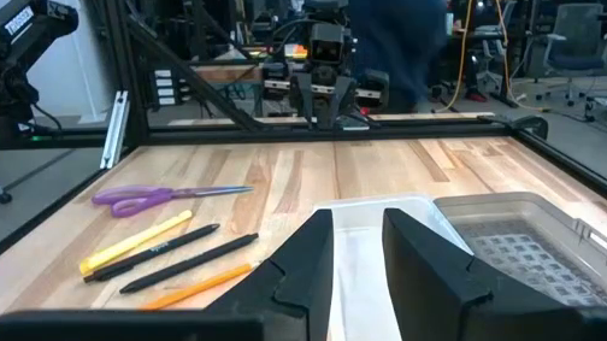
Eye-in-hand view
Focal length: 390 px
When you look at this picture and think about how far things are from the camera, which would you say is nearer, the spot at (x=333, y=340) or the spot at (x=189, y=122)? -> the spot at (x=333, y=340)
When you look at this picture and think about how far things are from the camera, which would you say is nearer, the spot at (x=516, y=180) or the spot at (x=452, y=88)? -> the spot at (x=516, y=180)
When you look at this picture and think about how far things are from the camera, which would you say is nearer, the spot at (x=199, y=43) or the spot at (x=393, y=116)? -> the spot at (x=393, y=116)
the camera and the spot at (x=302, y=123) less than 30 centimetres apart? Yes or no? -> no
